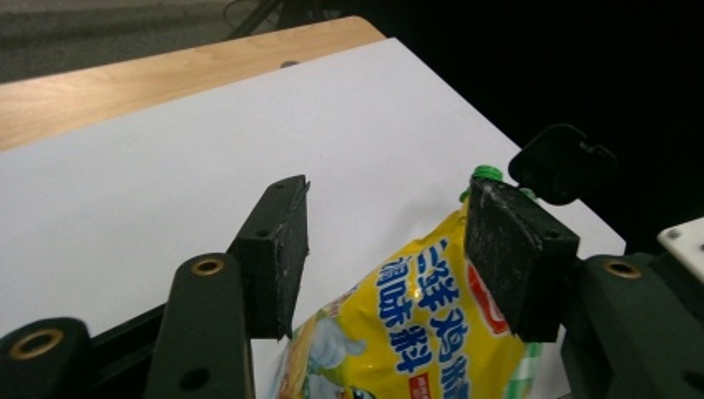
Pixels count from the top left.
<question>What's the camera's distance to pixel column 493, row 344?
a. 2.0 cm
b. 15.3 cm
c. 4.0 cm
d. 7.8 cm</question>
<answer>b</answer>
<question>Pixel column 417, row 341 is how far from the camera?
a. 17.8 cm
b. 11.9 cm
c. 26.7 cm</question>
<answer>a</answer>
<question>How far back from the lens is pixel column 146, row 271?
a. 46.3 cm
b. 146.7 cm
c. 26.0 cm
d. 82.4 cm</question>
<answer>c</answer>
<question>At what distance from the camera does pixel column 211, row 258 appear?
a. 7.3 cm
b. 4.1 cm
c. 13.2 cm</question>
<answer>a</answer>
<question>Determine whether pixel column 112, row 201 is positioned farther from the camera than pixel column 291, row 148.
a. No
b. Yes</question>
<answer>a</answer>
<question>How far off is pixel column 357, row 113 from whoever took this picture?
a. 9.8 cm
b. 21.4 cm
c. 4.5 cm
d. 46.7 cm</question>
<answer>d</answer>
